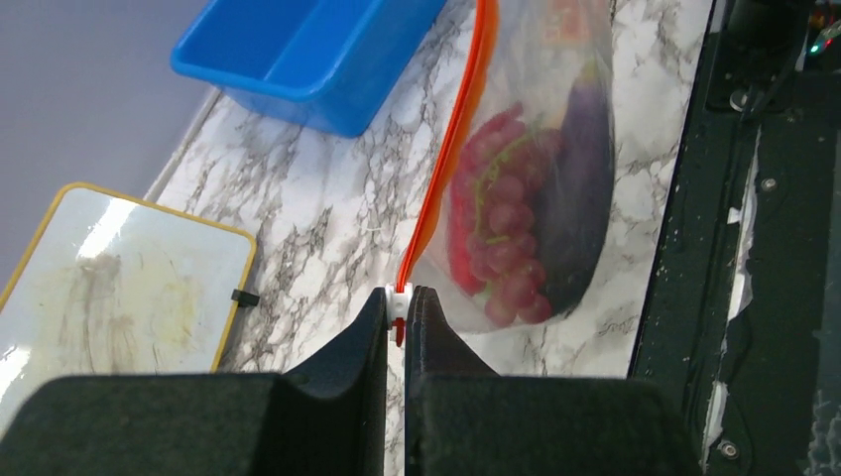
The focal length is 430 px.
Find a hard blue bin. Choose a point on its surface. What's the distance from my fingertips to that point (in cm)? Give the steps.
Where the fingertips would meet: pixel (403, 296), depth ≈ 14.9 cm
Hard blue bin: pixel (304, 59), depth ≈ 69.3 cm
Forward = object depth - fingertip depth = 69.3 - 14.9 = 54.4 cm
Right of the fingertips ≈ -18.6 cm
Down from the fingertips ≈ -31.7 cm
Distance = √(forward² + right² + down²) = √(54.4² + (-18.6)² + (-31.7)²) = 65.7 cm
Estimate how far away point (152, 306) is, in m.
0.471
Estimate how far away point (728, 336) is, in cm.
35.7
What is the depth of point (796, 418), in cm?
32.2
